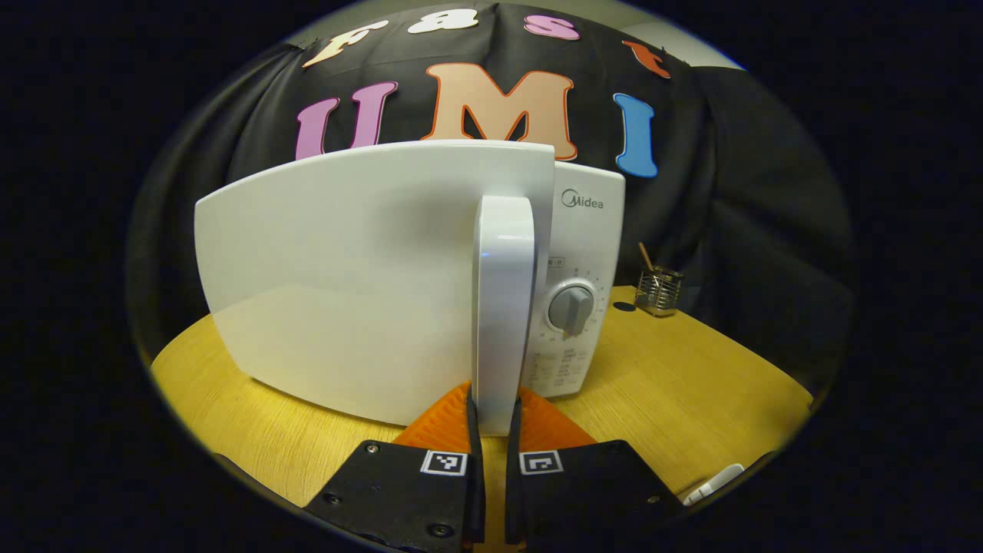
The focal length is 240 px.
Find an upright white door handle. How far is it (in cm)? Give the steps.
Position in the image: (503, 307)
Endpoints: (474, 315), (528, 316)
Size in pixels = √((528 - 474)² + (316 - 315)²) = 54 px
True size ≈ 1.8 cm
Depth = focal length · true size / size in pixels = 240 · 1.8 / 54 = 8.0 cm
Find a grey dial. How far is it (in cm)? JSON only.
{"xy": [571, 307], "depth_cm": 16.6}
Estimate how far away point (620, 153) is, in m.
0.45
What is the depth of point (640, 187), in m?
0.49
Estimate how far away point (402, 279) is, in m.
0.11
